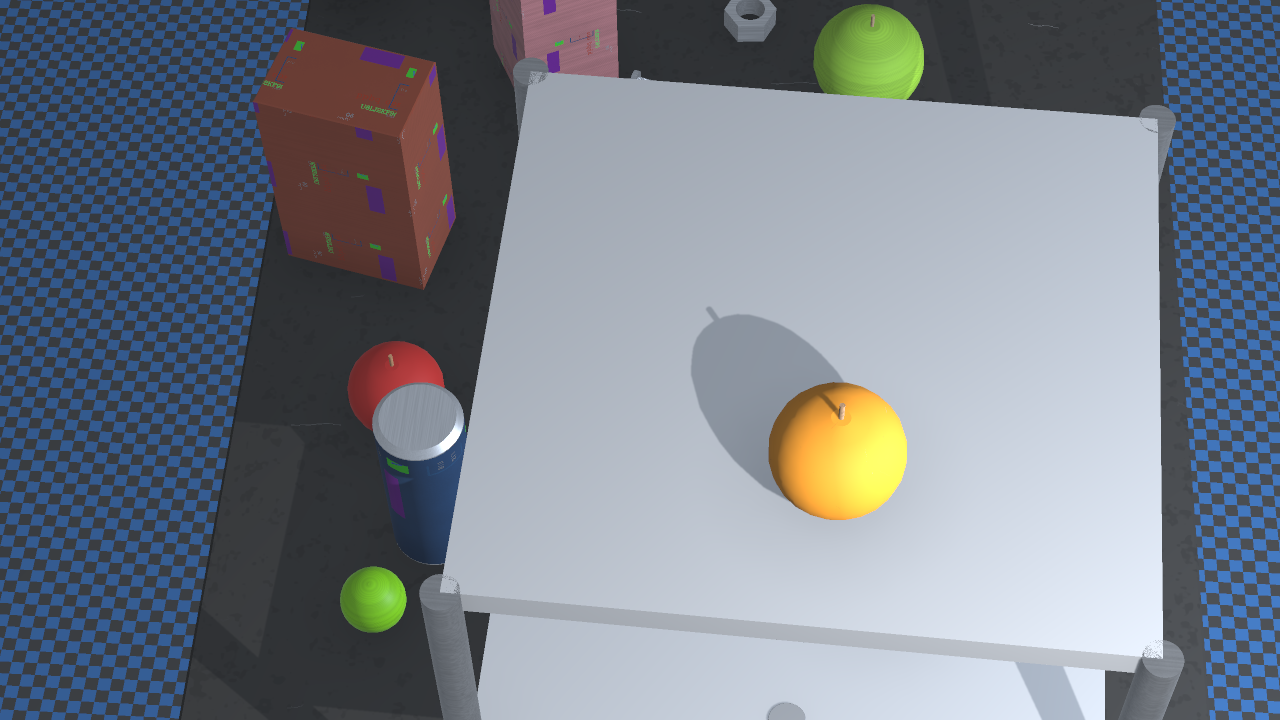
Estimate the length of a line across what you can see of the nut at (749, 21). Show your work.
Real span ≈ 3.6 cm
Endpoints: (724, 21), (775, 21)
Span in the image = 775 − 724 = 51 px
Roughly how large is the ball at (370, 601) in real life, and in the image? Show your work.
Real span ≈ 3.9 cm
Endpoints: (350, 623), (396, 576)
Span in the image = √((396 − 350)² + (623 − 576)²) = 66 px
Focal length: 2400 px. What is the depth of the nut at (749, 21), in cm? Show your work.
Distance = focal length × real span / span in the image = 2400 × 3.6 / 51 = 169.4 cm
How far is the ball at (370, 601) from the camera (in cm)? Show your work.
Distance = focal length × real span / span in the image = 2400 × 3.9 / 66 = 141.8 cm
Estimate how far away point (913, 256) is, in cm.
116.3
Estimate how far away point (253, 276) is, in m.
2.388
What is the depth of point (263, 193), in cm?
244.5
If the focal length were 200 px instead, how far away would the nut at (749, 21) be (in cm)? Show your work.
Distance = focal length × real span / span in the image = 200 × 3.6 / 51 = 14.1 cm
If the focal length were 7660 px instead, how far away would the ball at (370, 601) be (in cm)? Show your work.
Distance = focal length × real span / span in the image = 7660 × 3.9 / 66 = 452.6 cm
